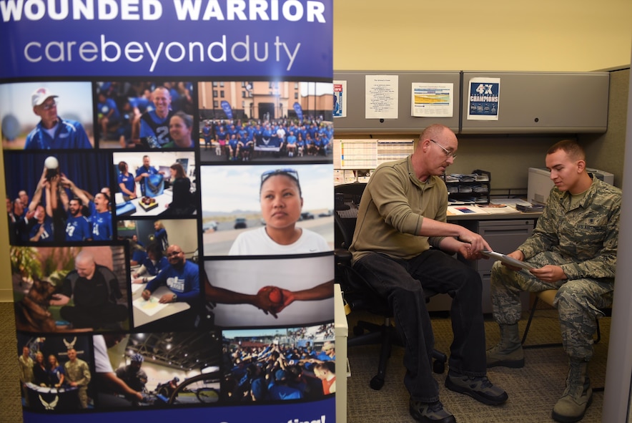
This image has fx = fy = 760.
In terms of distance from the camera, does the camouflage trousers at [566, 301] exceed the photo of man with dog at [70, 289]?

Yep.

how much deeper in the frame is the tan suede boot at [507, 349] than the photo of clasped hands holding red ball at [269, 297]
Measure in m. Roughly is fine.

Around 1.3 m.

what's the real distance the photo of man with dog at [70, 289] to the camouflage trousers at [566, 301]
Measure in m. Roughly is fine.

Around 1.9 m.

Which one is closer up, pixel [412, 343] or pixel [210, 269]?

Pixel [210, 269].

For this photo, is pixel [294, 171] or pixel [411, 196] closer to the camera?

Pixel [294, 171].

